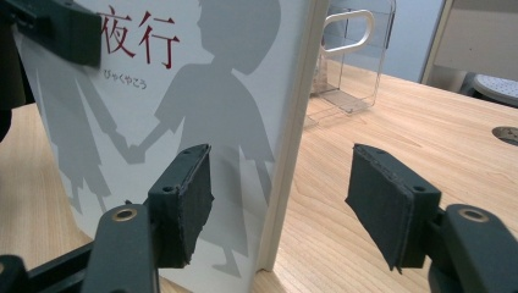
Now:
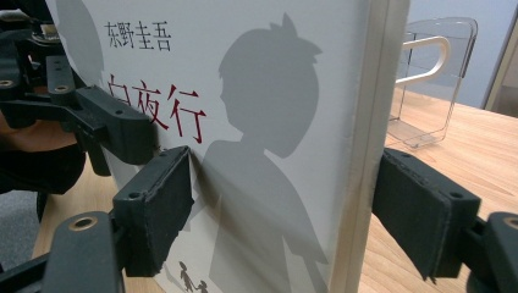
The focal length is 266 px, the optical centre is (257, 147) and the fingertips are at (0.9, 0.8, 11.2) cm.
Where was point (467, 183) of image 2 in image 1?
[390, 140]
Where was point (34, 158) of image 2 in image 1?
out of view
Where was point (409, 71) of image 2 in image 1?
[344, 43]
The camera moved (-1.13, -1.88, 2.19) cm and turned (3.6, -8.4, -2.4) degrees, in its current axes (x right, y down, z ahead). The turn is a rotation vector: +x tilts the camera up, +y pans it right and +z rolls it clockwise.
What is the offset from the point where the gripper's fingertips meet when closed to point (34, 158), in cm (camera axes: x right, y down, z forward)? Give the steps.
Same point in image 1: out of view, so can't triangulate
Depth by eye ≈ 20.9 cm
Right of the camera ≈ -17.7 cm
Down from the camera ≈ 0.9 cm
Offset = (right, down, depth) - fingertips = (-17.7, 0.9, 20.9) - (0.9, 0.8, 11.2) = (-18.6, 0.1, 9.7) cm
Between the fingers? no
